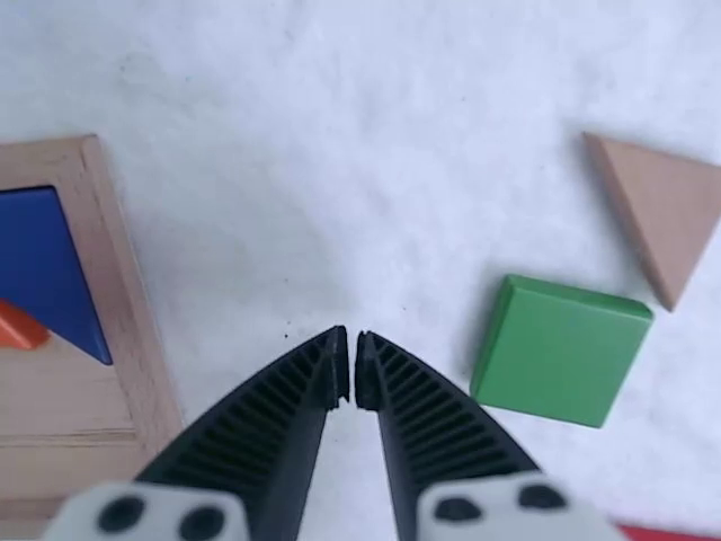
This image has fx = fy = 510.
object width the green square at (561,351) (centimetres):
4
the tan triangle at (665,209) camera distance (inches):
5
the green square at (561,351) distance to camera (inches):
5
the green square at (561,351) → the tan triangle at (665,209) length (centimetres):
4
